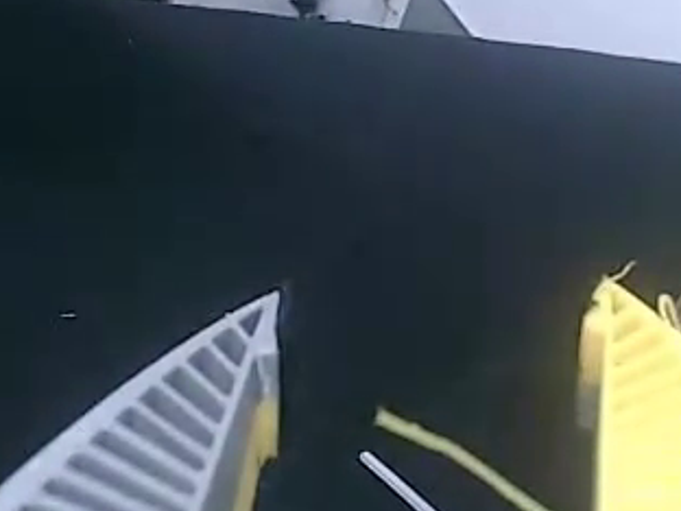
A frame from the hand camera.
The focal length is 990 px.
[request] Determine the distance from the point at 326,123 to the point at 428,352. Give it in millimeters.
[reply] 139
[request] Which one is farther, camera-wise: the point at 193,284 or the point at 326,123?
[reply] point at 326,123
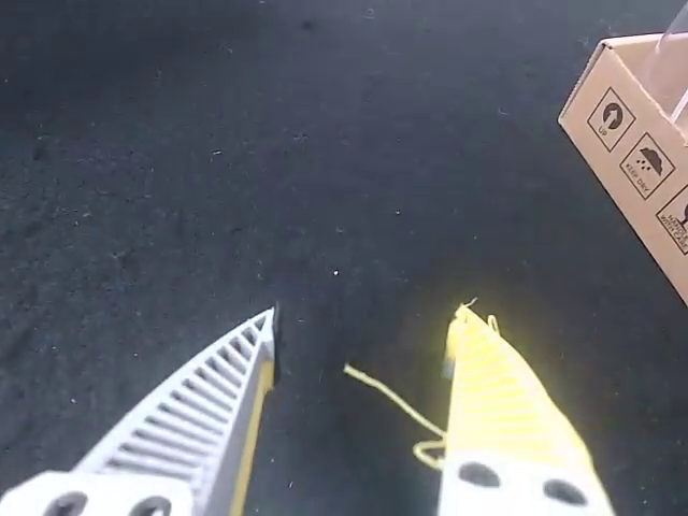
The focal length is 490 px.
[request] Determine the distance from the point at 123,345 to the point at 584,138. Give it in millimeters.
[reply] 263
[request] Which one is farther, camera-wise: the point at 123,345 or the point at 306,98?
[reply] point at 306,98
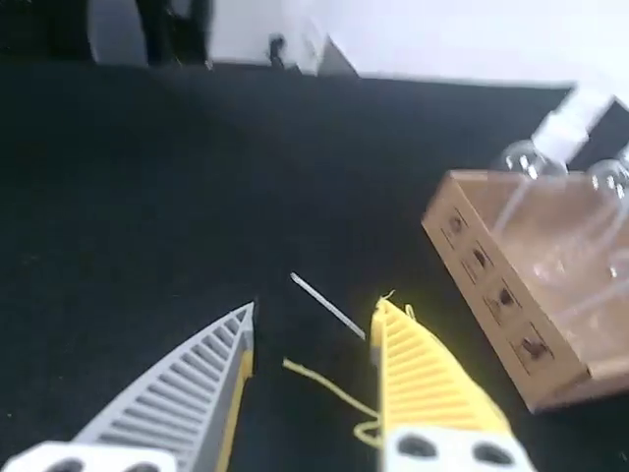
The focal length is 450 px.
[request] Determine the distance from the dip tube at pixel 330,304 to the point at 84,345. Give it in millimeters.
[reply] 140
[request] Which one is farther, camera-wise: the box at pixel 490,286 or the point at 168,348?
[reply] box at pixel 490,286
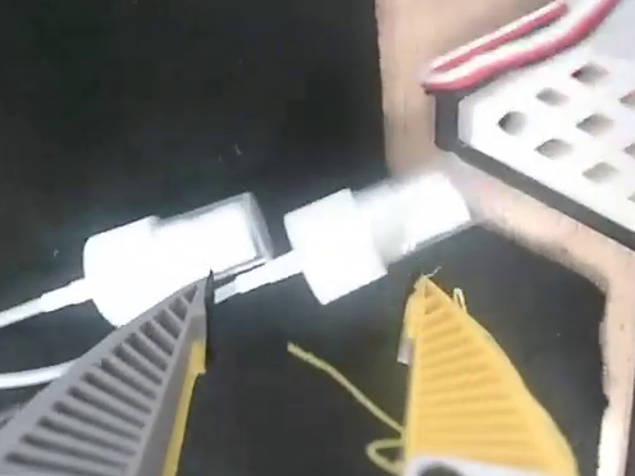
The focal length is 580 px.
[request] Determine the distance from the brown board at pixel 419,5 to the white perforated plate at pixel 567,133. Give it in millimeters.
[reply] 47
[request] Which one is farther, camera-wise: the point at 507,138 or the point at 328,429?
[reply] point at 328,429
